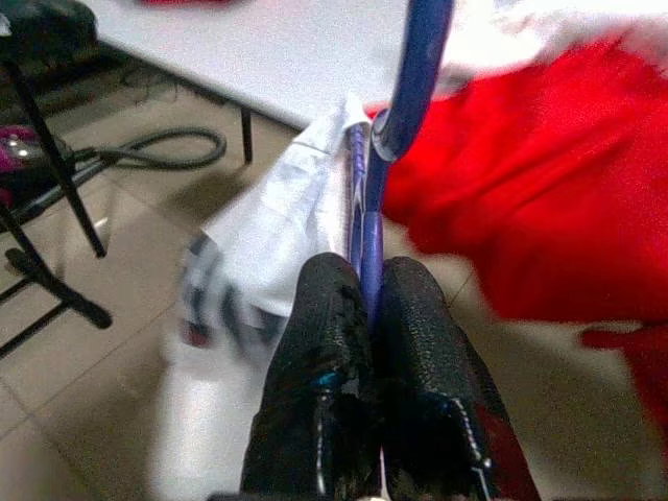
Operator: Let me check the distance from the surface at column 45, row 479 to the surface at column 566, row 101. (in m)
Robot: Approx. 1.007m
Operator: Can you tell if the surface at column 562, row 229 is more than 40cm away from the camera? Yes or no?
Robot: No
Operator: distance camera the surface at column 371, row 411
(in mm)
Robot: Approx. 62mm
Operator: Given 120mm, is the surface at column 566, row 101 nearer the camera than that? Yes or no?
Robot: No
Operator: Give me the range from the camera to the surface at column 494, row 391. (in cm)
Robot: Approx. 6.4cm
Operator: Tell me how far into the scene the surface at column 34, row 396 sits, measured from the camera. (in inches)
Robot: Approx. 34.8in
